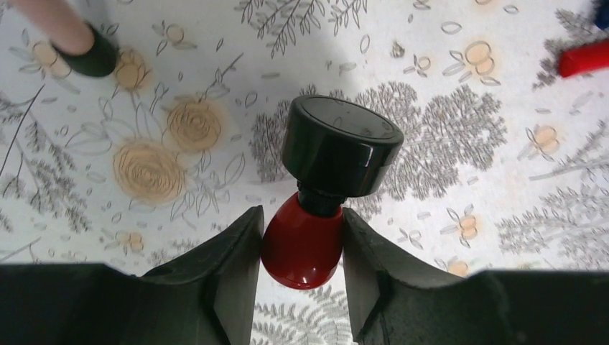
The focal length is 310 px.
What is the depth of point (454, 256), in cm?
19.5
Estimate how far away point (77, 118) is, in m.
0.158
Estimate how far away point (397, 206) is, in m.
0.179
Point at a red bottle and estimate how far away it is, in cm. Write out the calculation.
Position in the image: (300, 251)
Opposite edges: (270, 275), (356, 105)
Size in the image = sqrt((356 - 270)^2 + (275 - 105)^2) = 191 px
True size ≈ 7.5 cm
Depth = focal length * true size / size in the image = 310 * 7.5 / 191 = 12.2 cm
